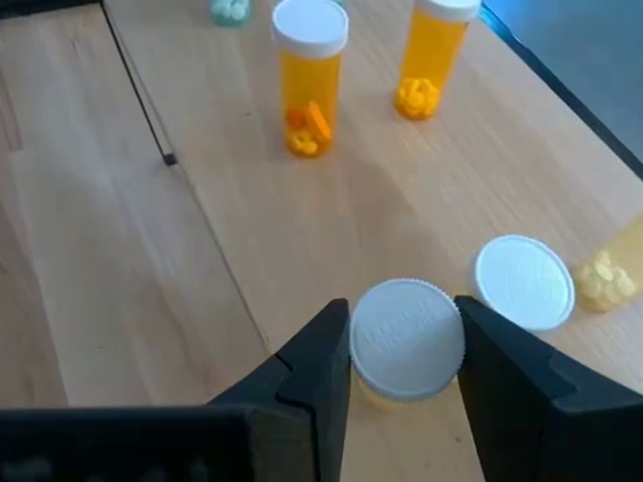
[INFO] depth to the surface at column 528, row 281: 10.3 cm
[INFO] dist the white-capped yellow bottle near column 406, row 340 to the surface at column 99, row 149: 36.8 cm
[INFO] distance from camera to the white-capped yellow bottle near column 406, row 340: 9.2 cm
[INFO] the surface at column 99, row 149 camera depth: 38.2 cm
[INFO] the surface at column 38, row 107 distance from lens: 40.0 cm
